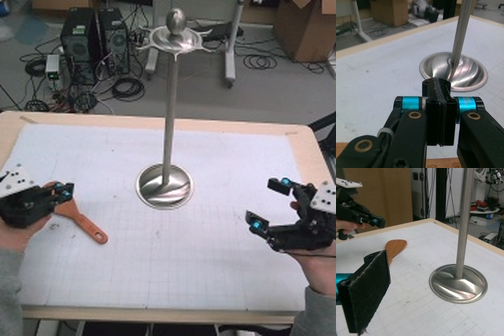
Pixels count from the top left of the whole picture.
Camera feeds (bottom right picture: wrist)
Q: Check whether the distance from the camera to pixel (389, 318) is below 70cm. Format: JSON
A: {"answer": true}
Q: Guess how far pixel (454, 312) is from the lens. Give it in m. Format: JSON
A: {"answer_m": 0.300}
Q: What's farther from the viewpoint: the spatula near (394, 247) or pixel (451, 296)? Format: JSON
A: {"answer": "spatula near (394, 247)"}
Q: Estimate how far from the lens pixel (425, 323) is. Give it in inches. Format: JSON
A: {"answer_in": 11.3}
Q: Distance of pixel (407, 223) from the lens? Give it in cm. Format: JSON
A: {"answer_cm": 78.0}
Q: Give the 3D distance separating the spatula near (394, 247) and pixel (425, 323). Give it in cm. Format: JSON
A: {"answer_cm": 32.3}
